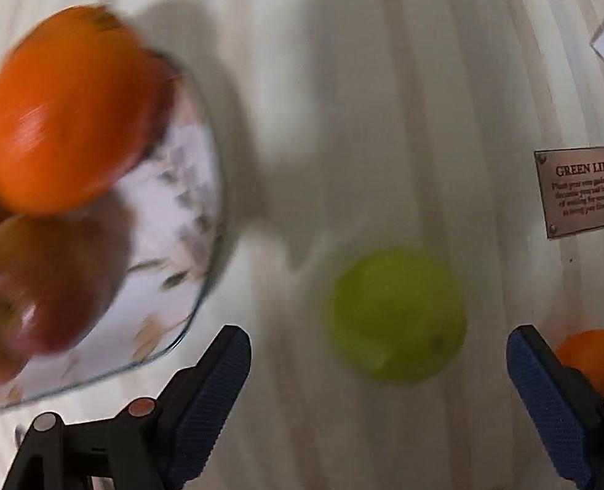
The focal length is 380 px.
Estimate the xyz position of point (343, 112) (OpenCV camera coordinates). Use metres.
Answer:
(0.019, -0.064, 0.175)

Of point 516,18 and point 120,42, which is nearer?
point 120,42

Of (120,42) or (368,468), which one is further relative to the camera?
(368,468)

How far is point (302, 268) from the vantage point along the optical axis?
0.178m

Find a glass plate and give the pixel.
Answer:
(183, 190)

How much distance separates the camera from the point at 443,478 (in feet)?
0.594

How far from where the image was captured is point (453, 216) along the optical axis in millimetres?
175

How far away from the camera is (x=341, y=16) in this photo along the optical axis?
17.2 centimetres

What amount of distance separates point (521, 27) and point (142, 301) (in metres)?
0.257

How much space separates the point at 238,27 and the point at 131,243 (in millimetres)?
121

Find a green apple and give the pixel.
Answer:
[397, 314]

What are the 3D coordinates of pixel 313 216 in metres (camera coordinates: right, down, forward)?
(0.006, -0.014, 0.177)

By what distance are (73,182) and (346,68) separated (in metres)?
0.136

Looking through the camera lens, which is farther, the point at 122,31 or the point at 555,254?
the point at 555,254

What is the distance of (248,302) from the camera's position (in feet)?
0.590

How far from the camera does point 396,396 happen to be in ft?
0.589

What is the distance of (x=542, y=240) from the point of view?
174 mm

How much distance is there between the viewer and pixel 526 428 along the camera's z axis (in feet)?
0.586

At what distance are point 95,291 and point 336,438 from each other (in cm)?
13.9
